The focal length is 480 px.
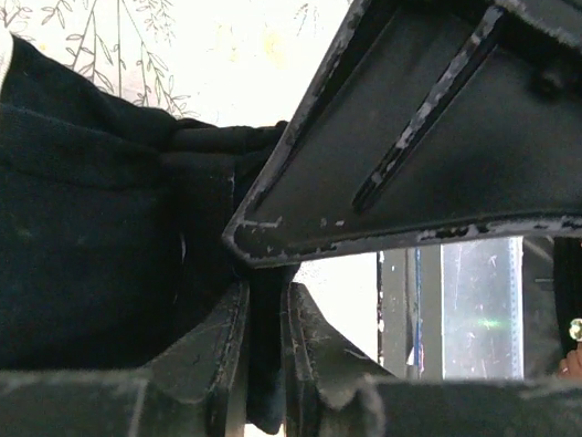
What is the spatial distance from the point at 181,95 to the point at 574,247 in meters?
0.948

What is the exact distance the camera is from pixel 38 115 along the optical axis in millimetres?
102

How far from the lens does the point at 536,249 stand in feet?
2.800

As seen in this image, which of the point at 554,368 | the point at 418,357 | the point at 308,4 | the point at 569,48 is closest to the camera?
the point at 569,48

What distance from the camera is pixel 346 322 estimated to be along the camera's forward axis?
27.2 cm

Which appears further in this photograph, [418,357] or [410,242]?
[418,357]

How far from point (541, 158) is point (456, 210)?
1.9 cm

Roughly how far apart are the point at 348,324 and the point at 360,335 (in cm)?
1.9

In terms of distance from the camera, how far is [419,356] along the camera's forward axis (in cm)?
35.7

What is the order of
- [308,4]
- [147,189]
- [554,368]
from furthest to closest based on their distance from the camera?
1. [554,368]
2. [308,4]
3. [147,189]

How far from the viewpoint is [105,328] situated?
0.402ft

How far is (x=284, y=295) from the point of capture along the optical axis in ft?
0.413

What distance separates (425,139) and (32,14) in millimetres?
112

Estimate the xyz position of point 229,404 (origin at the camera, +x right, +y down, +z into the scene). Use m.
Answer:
(-0.010, 0.029, 0.074)

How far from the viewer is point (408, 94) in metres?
0.104

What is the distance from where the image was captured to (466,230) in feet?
0.322

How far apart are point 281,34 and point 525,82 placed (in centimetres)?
16.2

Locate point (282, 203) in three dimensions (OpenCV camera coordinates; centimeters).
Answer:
(-0.2, -0.4, 11.6)

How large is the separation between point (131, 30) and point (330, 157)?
9.3cm

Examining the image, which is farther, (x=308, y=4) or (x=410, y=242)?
(x=308, y=4)

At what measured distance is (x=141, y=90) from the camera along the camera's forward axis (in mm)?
161

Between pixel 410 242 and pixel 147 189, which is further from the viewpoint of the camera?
pixel 147 189

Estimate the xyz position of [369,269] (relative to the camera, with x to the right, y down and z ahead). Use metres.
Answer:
(0.049, 0.032, 0.302)
